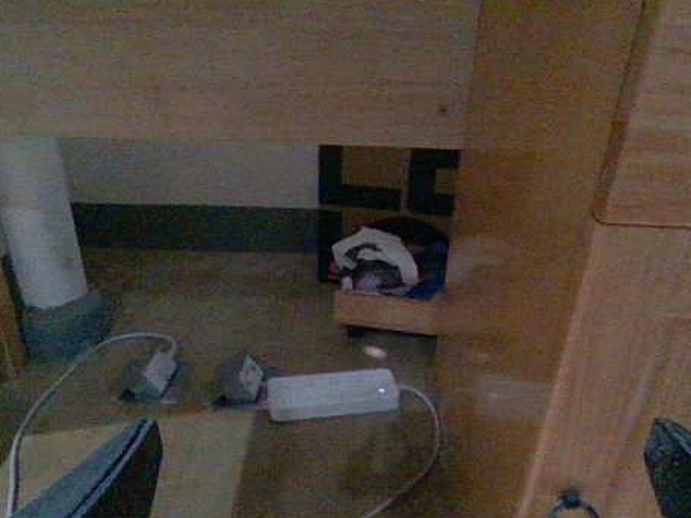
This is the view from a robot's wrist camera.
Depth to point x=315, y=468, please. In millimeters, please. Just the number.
836

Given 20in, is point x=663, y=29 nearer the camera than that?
yep

